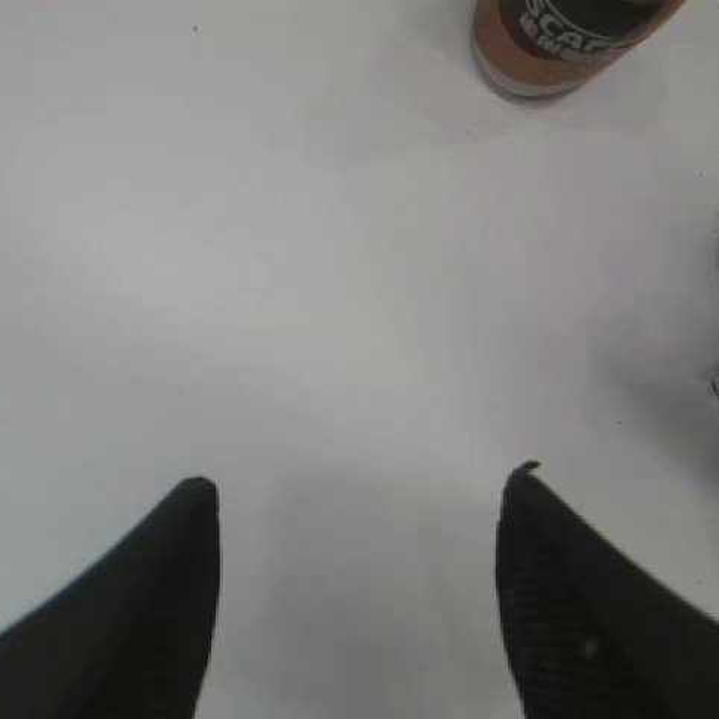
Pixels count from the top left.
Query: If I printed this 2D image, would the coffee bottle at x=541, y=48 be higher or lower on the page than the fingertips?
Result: Higher.
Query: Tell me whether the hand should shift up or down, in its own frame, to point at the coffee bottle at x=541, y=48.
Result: Up.
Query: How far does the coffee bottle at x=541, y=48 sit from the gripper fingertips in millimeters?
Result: About 210mm.
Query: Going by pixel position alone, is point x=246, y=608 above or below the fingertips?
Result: Below.
